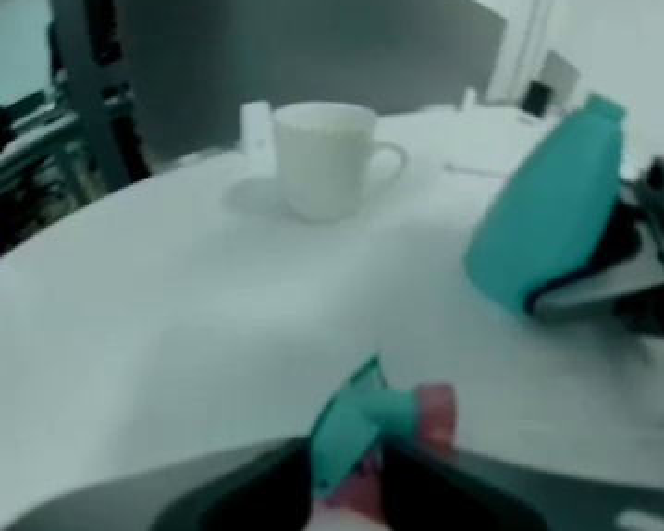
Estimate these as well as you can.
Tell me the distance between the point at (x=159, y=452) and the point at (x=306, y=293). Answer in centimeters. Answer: 12.3 cm
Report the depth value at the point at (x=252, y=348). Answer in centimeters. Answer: 14.9 cm
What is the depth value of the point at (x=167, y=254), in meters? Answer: 0.205 m
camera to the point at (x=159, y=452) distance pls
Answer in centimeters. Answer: 10.5 cm
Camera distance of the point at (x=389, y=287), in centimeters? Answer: 18.5 cm
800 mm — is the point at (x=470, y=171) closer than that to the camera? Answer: Yes
